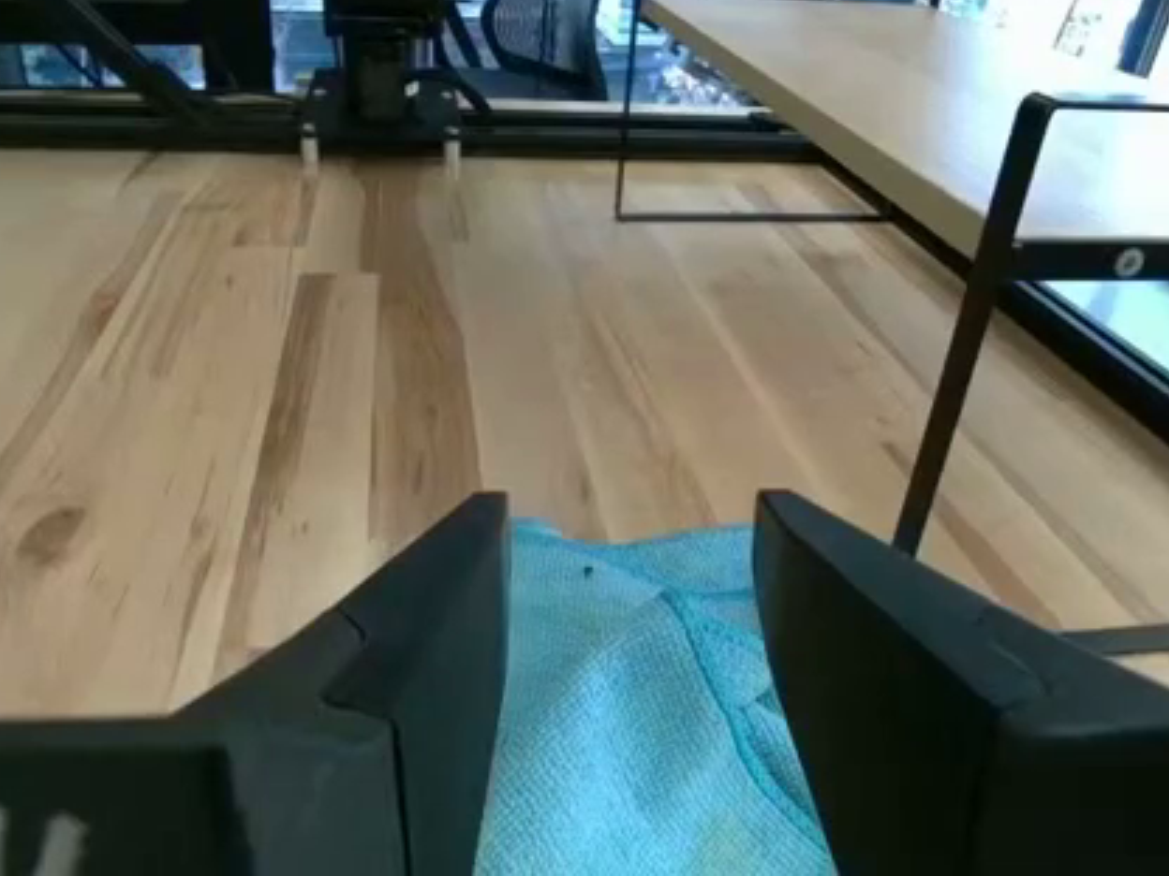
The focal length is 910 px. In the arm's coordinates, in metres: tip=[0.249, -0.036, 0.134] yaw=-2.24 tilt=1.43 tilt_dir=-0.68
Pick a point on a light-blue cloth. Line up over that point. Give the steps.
Light-blue cloth: at (647, 781)
Going straight down, the gripper lands: below the image
Error right in the image ≈ 0.025 m
Error up in the image ≈ 0.075 m
Image right, in the arm's axes = (cos(yaw), sin(yaw)) = (cos(-2.24), sin(-2.24)) = (-0.620, -0.784)
Image up, in the arm's axes = (-sin(yaw), cos(yaw)) = (0.784, -0.620)
Move = error right * image right + error up * image up = 0.025 * (-0.620, -0.784) + 0.075 * (0.784, -0.620) = (0.043, -0.066) m
New position = tip + move = (0.249, -0.036) + (0.043, -0.066) = (0.292, -0.102) m
Length of the move = sqrt(0.043^2 + (-0.066)^2) = 0.079 m
Already lined up (within 0.02 m)? 0.079 >= 0.02, so no
